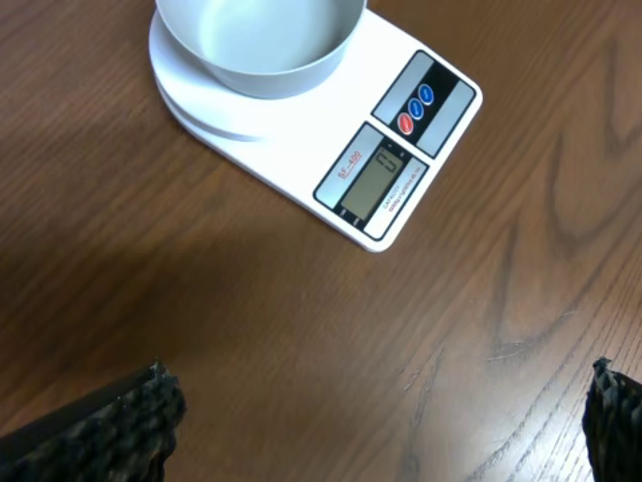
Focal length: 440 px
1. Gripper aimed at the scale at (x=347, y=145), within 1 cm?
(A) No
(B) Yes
(A)
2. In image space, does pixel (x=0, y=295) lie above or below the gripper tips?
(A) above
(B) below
(A)
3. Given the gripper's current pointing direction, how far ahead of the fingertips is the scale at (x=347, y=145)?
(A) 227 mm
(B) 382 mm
(A)
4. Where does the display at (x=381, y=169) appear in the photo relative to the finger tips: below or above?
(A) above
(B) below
(A)
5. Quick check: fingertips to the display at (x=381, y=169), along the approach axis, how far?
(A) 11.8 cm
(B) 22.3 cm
(B)
